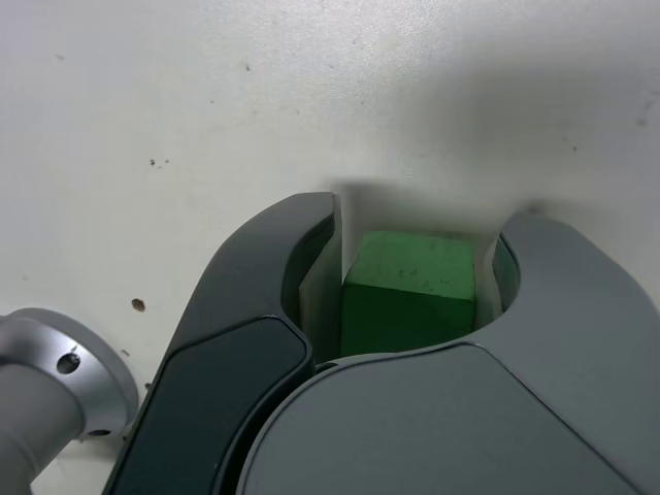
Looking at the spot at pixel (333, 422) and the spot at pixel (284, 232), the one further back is the spot at pixel (284, 232).
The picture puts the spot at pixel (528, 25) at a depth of 12 cm.
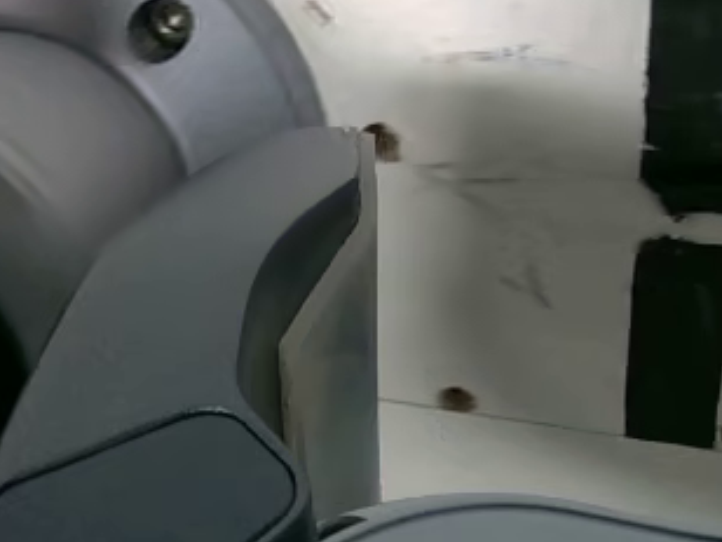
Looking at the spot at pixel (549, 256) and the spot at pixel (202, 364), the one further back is the spot at pixel (549, 256).
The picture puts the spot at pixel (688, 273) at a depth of 18 cm.
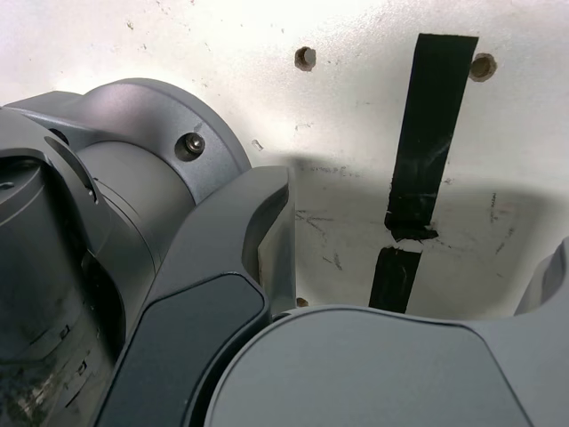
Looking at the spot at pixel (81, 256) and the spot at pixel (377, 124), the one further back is the spot at pixel (377, 124).
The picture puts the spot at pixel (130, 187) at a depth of 13 cm.
